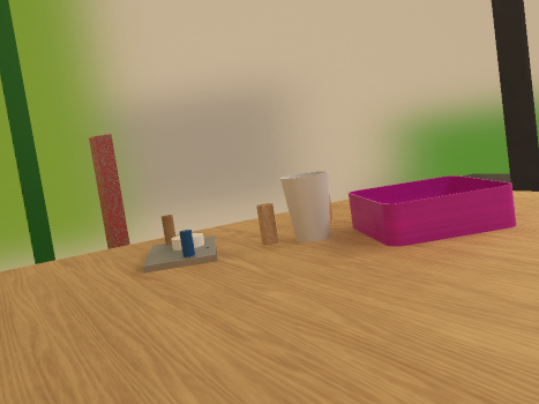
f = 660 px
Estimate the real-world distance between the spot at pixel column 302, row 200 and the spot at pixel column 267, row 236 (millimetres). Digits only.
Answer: 92
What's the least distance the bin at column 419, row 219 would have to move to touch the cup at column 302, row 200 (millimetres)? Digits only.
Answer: 42
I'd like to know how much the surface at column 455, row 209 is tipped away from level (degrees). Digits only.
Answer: 90
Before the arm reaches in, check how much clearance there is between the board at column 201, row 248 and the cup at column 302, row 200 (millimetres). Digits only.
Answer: 131
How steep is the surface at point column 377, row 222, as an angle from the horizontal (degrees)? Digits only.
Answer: 90
